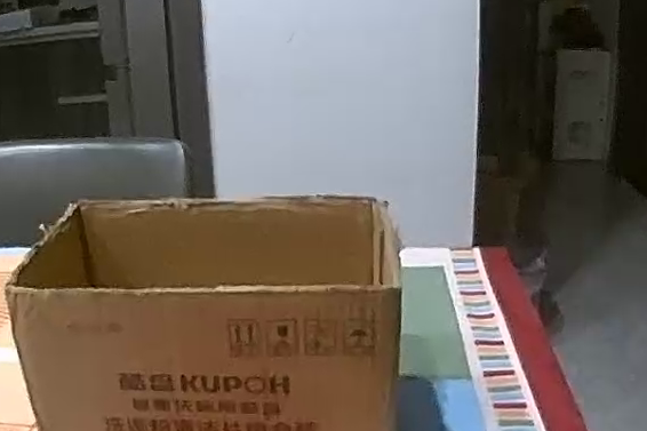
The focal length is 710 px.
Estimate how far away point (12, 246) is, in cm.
90.1
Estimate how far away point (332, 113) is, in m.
1.518
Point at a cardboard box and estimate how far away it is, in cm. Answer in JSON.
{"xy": [193, 342], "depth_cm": 39.6}
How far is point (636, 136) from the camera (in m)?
3.147
